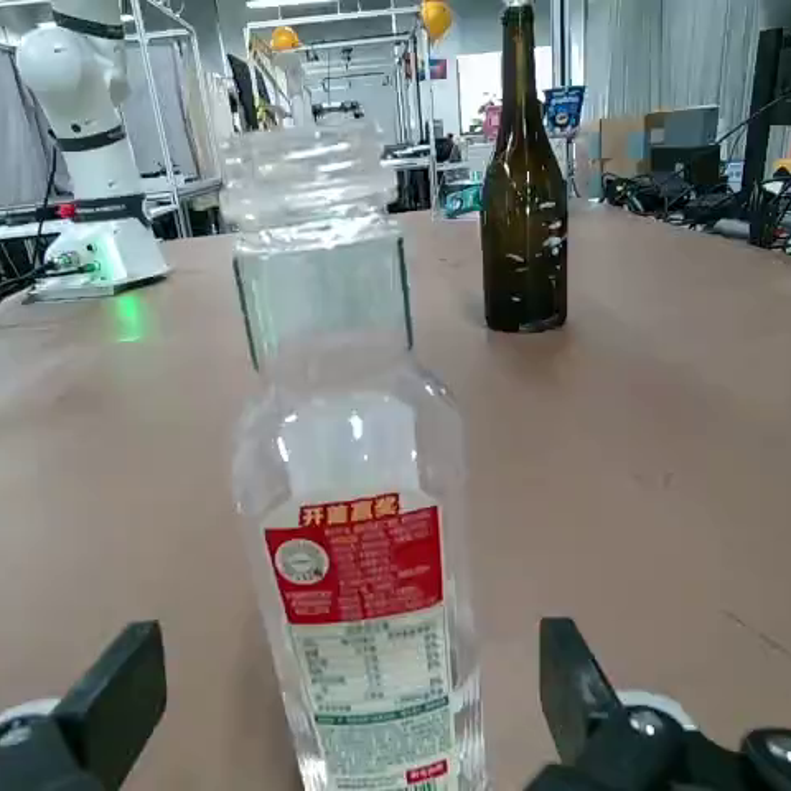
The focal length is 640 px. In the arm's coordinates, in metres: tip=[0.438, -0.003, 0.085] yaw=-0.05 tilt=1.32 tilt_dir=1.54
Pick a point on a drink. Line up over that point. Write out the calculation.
Drink: pixel (348, 544)
Spot straight below the gripper: (357, 621)
Error right in the image ≈ 0.000 m
Error up in the image ≈ 0.000 m
Image right, in the arm's axes = (cos(yaw), sin(yaw)) = (cos(-0.05), sin(-0.05)) = (0.999, -0.050)
Image up, in the arm's axes = (-sin(yaw), cos(yaw)) = (0.050, 0.999)
Move = error right · image right + error up · image up = 0.000 · (0.999, -0.050) + 0.000 · (0.050, 0.999) = (0.000, 0.000) m
Target = tip + move = (0.438, -0.003) + (0.000, 0.000) = (0.438, -0.003) m
Distance to move = √(0.000² + 0.000²) = 0.000 m
Lined up already (within 0.02 m)? 0.000 < 0.02, so yes
